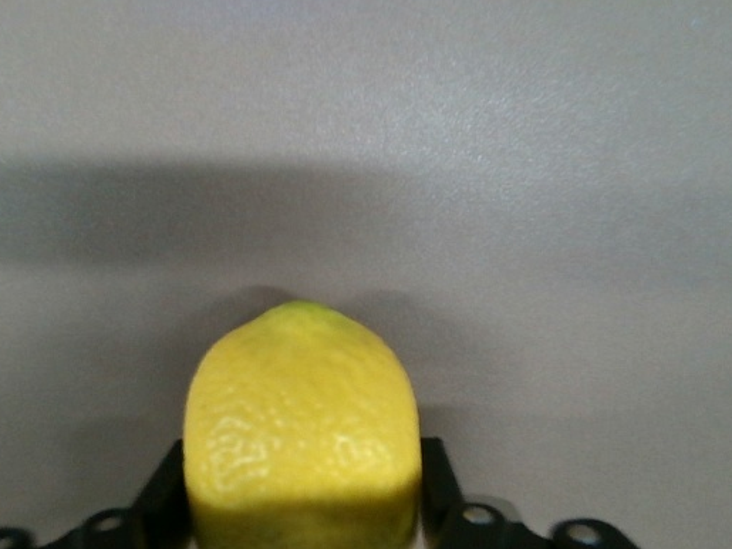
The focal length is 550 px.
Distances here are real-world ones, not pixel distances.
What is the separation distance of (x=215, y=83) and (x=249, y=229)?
4.1 centimetres

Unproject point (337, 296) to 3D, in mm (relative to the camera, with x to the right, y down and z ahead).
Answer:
(-8, 6, 160)

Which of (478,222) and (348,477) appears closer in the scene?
(348,477)

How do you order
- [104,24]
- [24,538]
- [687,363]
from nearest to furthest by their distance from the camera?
1. [24,538]
2. [104,24]
3. [687,363]

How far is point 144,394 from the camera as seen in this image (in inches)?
6.37

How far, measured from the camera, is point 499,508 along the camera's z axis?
12.2 cm

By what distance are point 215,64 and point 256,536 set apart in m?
0.12

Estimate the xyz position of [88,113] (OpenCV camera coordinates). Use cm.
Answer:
(-7.6, -4.4, 14.6)

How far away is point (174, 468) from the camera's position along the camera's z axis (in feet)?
0.45

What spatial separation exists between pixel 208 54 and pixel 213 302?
69 millimetres

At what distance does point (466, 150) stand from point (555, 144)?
0.03 metres

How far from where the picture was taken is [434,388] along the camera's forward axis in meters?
0.17

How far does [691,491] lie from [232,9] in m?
0.20

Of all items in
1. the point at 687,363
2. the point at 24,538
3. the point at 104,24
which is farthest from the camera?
the point at 687,363

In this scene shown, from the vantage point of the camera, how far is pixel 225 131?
0.491ft

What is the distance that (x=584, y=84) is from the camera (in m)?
0.15

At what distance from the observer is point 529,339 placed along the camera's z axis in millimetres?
166

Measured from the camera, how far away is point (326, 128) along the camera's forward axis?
0.15 meters

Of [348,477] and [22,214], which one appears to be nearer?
[348,477]

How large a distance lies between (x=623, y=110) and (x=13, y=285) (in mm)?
181

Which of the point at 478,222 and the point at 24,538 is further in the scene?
the point at 478,222

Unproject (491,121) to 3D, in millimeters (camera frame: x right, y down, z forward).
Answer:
(35, -43, 154)

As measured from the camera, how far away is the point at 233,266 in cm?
15.6
